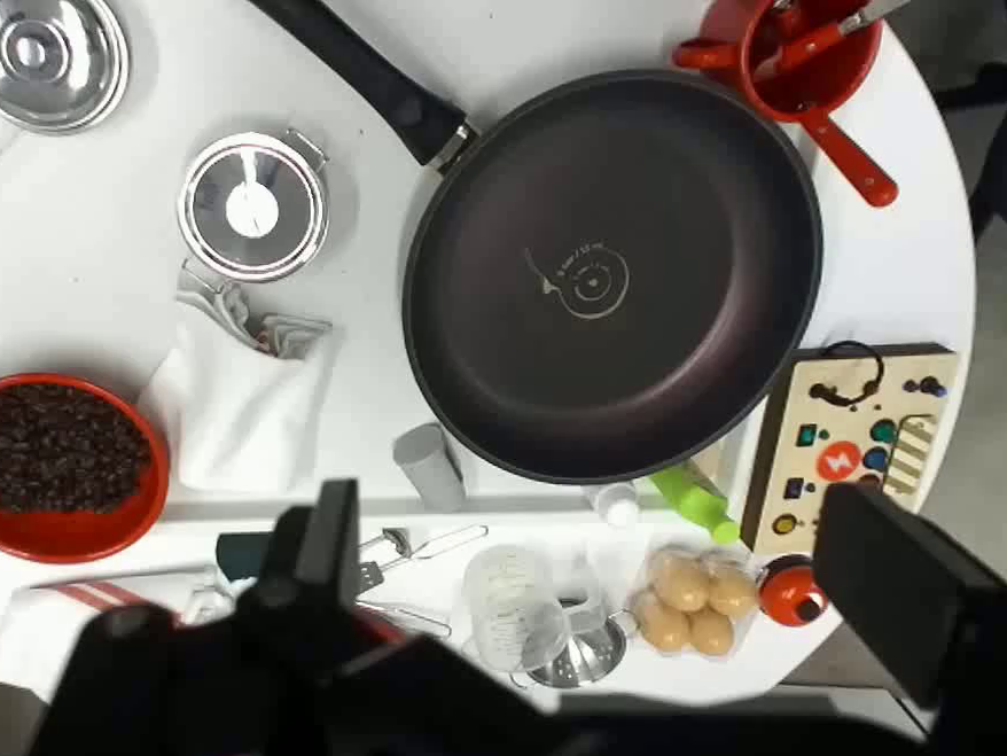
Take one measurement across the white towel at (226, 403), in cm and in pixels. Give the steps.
True span: about 13.4 cm
Opposite edges: (147, 386), (316, 424)
Span in the image = sqrt((316 - 147)^2 + (424 - 386)^2) = 173 px
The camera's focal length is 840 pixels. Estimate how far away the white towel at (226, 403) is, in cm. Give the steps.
Distance = focal length * true span / span in the image = 840 * 13.4 / 173 = 65.1 cm
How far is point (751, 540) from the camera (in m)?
0.75
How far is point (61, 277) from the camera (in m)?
0.61
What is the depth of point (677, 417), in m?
0.68
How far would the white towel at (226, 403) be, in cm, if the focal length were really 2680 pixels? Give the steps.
Distance = focal length * true span / span in the image = 2680 * 13.4 / 173 = 207.6 cm
